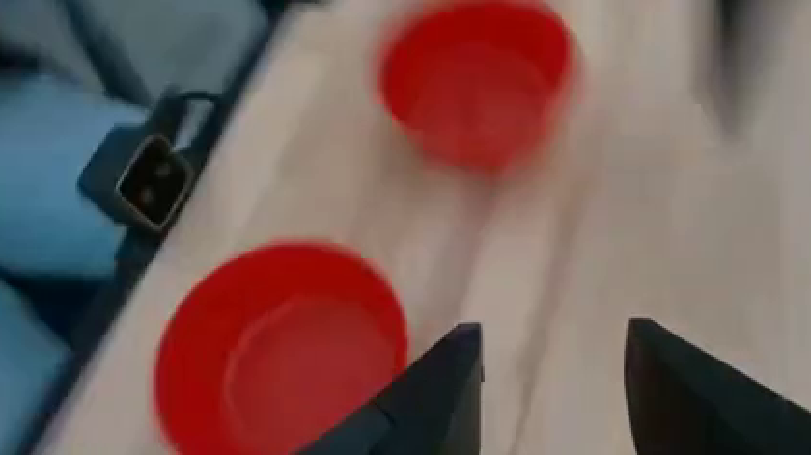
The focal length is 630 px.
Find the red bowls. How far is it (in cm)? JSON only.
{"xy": [279, 351], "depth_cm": 32.7}
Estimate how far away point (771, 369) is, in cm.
31.5
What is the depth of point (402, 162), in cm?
38.4
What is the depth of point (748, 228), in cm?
35.4
